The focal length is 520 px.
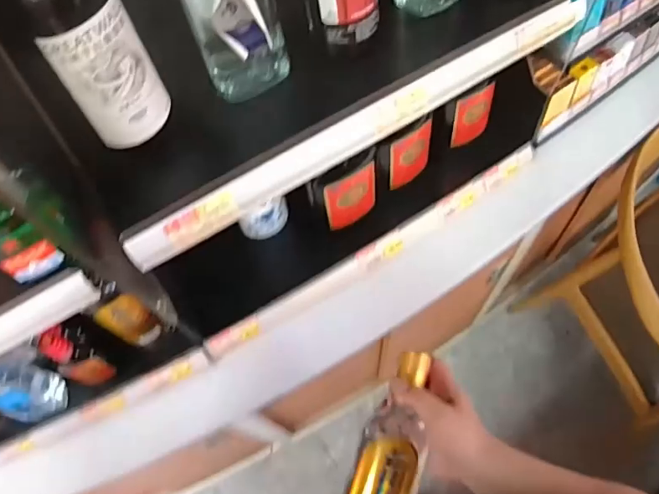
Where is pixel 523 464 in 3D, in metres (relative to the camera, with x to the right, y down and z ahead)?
(0.186, 0.203, 0.424)

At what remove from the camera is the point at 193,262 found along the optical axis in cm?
71.9

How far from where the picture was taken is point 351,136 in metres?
0.45

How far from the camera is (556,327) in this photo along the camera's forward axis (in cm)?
135.5

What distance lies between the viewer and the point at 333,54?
1.574 ft

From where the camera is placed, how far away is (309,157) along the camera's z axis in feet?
1.44

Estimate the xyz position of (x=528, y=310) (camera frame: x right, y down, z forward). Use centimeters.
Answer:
(58.6, 19.4, 141.8)

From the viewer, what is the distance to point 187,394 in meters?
0.67

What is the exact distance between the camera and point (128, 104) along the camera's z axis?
383 mm

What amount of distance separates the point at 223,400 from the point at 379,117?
0.45 meters

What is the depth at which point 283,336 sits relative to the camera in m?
0.69

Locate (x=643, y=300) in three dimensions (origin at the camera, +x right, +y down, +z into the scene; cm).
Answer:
(56.3, 10.7, 78.8)

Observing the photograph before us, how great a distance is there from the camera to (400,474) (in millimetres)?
460

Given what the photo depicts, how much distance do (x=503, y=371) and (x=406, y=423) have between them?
3.257 ft

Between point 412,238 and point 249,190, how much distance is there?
1.149 feet
